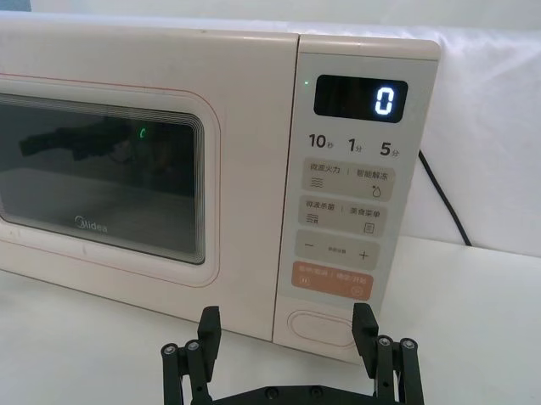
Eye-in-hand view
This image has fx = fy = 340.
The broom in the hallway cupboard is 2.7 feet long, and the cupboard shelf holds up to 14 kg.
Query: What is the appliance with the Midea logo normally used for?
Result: Heating food
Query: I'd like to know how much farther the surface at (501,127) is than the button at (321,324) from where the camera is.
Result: 177 mm
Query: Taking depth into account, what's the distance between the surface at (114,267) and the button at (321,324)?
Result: 195 mm
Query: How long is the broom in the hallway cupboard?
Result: The broom is 2.7 feet long.
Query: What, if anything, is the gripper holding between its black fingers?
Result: The gripper isn't holding anything.
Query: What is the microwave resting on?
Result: The microwave is resting on a white surface.
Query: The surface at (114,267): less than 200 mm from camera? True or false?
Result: False
